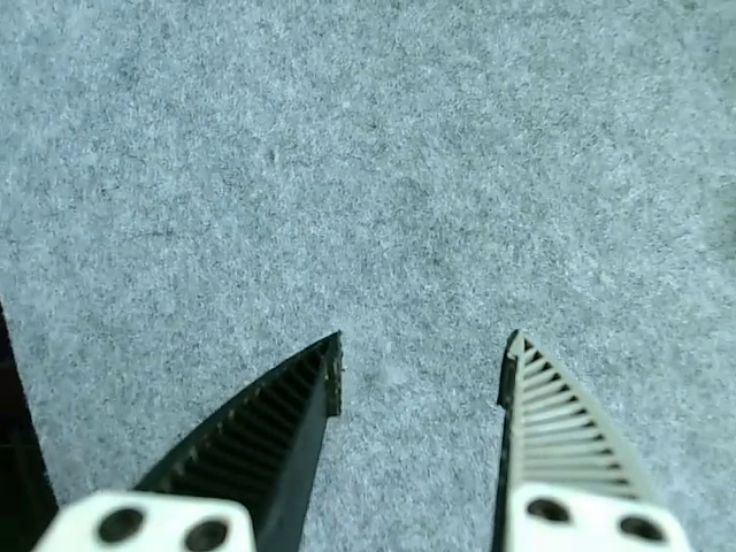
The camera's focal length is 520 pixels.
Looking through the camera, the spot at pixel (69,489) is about 0.196 metres away.
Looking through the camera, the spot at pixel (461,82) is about 0.213 metres away.
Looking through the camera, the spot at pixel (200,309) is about 0.205 metres away.
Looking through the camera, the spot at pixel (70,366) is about 0.204 metres away.
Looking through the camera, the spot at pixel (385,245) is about 0.204 metres away.
